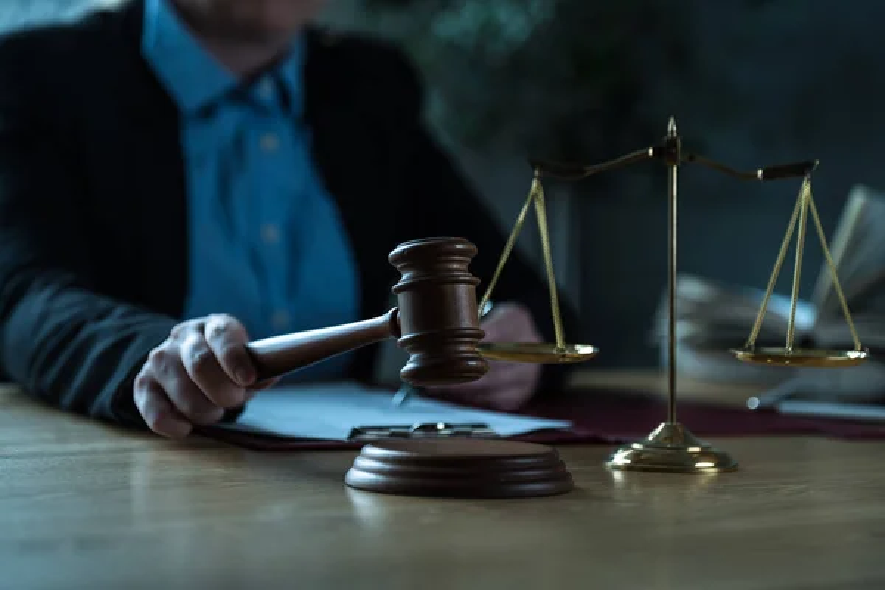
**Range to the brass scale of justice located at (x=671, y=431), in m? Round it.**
0.96

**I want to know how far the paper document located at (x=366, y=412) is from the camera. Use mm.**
1179

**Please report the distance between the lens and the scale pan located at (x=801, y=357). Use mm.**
900

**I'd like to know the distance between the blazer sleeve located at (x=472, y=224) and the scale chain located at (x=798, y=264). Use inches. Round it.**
32

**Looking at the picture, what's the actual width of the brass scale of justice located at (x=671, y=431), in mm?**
196

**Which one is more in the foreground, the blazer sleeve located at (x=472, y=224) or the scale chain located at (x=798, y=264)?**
scale chain

